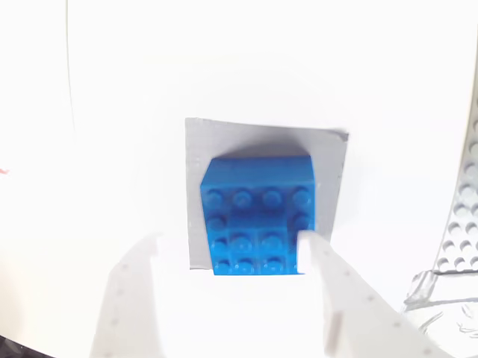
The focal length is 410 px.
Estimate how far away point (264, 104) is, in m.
0.124
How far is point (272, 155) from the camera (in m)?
0.130
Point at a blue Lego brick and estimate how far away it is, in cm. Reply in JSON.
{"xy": [258, 199], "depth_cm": 11.5}
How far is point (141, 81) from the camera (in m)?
0.123
